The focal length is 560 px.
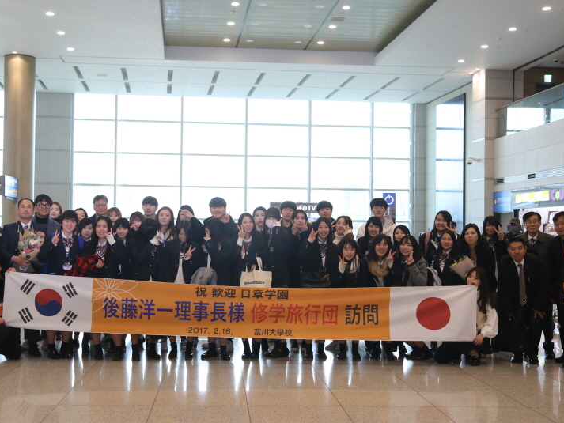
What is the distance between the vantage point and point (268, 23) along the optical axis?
14811 millimetres

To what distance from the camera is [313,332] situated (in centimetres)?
572

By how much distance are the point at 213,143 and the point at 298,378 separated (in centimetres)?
1668

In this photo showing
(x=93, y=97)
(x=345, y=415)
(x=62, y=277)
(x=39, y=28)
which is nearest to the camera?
(x=345, y=415)

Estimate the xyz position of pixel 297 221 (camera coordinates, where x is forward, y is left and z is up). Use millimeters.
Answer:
(6166, -162, -113)

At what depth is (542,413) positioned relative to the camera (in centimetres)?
427

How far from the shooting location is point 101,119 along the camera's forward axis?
67.9 feet

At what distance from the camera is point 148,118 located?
20.8m

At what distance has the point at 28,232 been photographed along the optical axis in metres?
5.78

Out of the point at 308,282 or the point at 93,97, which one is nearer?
the point at 308,282

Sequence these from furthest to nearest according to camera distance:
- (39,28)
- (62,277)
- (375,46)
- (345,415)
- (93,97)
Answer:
1. (93,97)
2. (375,46)
3. (39,28)
4. (62,277)
5. (345,415)

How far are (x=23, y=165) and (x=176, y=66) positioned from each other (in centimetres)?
544

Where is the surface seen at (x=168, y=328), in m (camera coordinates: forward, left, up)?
(5.63, 1.15, -1.19)

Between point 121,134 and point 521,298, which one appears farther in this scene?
point 121,134

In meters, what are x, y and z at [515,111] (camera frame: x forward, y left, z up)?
(17.29, -6.98, 2.99)

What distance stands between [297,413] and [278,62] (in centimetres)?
1411

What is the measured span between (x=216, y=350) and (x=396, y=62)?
13053 millimetres

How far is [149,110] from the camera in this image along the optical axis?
68.2 ft

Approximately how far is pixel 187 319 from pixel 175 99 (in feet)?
54.0

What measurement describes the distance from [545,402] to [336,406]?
1679 millimetres

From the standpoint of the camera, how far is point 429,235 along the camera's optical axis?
6733mm

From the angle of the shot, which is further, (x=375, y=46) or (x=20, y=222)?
(x=375, y=46)

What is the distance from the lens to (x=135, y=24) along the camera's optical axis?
1350 centimetres
